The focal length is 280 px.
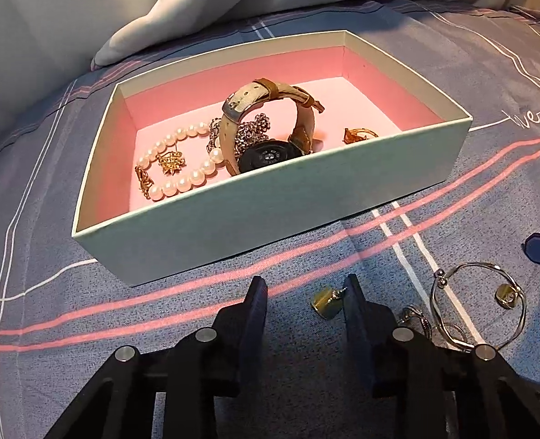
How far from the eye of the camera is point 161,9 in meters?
0.241

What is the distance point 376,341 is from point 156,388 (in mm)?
68

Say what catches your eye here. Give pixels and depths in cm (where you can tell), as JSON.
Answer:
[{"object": "watch", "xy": [269, 154], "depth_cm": 16.4}, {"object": "pearl bracelet", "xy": [184, 185]}, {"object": "pale green box", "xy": [261, 219], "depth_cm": 12.3}, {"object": "gold earring", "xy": [328, 302], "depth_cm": 11.5}, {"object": "silver bangle", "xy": [479, 306]}]

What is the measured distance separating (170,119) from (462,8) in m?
0.591

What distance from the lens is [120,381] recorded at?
59 millimetres

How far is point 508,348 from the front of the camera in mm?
84

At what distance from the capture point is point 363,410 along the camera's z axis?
0.088 m

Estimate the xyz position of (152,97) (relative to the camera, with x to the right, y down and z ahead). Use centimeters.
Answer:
(-9.9, -9.8, 20.0)

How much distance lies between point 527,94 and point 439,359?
325mm

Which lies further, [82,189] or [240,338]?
[82,189]

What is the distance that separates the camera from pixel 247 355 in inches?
3.18

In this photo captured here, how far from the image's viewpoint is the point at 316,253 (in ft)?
0.446

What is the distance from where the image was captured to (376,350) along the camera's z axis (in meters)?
0.070

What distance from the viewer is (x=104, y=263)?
4.43 inches

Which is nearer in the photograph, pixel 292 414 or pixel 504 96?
pixel 292 414

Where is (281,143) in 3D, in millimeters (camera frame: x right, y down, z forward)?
(7, -48, 173)

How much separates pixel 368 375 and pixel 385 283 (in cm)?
6.6

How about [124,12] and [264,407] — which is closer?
[264,407]
